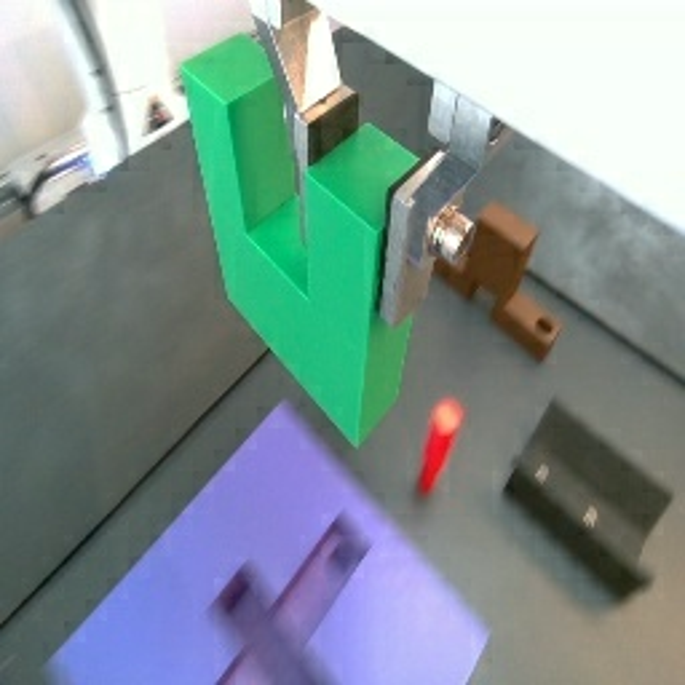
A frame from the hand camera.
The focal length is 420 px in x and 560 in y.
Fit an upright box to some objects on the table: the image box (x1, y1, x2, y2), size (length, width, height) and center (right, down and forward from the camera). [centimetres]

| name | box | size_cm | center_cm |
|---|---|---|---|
| red peg | [417, 399, 466, 495] | [2.5, 2.3, 10.1] | [8.7, 7.8, 38.9] |
| black plastic bracket | [503, 401, 672, 597] | [11.8, 9.1, 4.9] | [23.3, 10.9, 40.2] |
| brown plastic block | [492, 292, 562, 361] | [7.1, 3.9, 3.0] | [22.1, -1.4, 51.1] |

